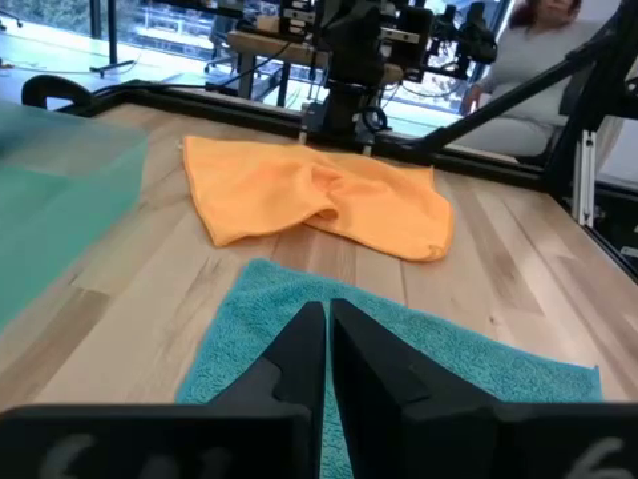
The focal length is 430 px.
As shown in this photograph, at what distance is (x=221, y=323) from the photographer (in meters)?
0.279

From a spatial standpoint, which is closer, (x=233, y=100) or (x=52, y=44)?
(x=233, y=100)

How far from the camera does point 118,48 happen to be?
11.345ft

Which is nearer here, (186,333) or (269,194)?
(186,333)

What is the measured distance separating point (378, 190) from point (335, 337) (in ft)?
1.504

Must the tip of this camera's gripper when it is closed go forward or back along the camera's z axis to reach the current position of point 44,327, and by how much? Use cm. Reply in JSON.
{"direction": "forward", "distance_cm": 12.8}

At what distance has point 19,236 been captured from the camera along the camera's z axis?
0.242m

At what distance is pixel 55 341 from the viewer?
23.2 centimetres

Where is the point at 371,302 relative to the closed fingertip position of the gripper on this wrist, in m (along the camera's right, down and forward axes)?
(0.040, 0.030, 0.237)

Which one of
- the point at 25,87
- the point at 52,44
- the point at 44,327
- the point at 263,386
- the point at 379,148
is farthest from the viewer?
the point at 52,44

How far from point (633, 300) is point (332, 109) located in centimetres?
45.0

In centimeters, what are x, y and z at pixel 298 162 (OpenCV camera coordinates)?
(-2.6, -9.4, 53.1)

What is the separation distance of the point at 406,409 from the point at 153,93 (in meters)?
0.734

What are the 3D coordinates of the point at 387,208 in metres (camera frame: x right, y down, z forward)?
(0.078, -0.036, 0.507)

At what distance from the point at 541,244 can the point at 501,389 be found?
292 mm

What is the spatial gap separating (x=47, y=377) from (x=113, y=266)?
0.106 m

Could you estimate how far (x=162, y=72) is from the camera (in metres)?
3.190

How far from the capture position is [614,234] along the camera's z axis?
70.9cm

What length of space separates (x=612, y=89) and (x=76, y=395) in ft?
2.492

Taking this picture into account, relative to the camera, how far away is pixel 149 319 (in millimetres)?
266

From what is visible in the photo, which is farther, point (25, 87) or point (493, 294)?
point (25, 87)

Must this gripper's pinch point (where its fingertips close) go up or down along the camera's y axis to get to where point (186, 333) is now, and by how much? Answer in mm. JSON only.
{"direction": "down", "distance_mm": 39}

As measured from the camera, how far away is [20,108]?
15.93 inches

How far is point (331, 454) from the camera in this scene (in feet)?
0.715

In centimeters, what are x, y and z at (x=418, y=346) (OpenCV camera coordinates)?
(7.1, 7.7, 31.5)

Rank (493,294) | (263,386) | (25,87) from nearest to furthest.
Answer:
(263,386), (493,294), (25,87)

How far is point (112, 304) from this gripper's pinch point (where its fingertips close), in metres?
0.211
